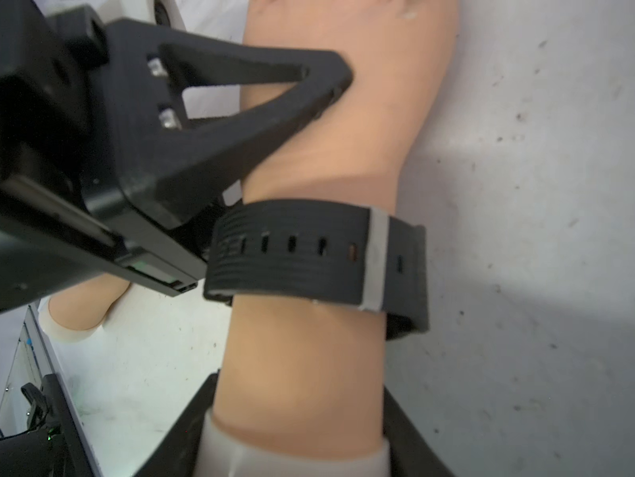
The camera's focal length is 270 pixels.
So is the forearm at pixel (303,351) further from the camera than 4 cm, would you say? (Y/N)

Y

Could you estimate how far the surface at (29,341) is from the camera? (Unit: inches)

~15.1 in

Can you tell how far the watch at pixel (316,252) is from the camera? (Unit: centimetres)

~6.4 cm

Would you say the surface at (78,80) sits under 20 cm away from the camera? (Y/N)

Y

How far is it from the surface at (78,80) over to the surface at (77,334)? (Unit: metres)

~0.247 m

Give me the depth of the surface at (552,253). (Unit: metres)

~0.090 m

